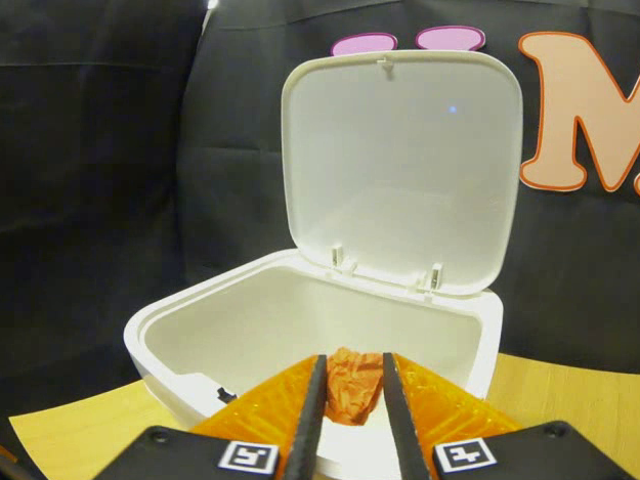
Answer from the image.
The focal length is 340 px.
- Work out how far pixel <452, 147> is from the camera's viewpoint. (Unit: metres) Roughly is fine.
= 0.22
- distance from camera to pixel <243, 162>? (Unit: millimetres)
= 812
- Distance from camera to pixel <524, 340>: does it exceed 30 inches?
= nope
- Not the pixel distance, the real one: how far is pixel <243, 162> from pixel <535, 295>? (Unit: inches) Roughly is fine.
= 29
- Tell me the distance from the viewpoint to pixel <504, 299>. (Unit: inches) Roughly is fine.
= 21
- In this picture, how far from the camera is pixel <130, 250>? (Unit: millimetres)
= 879
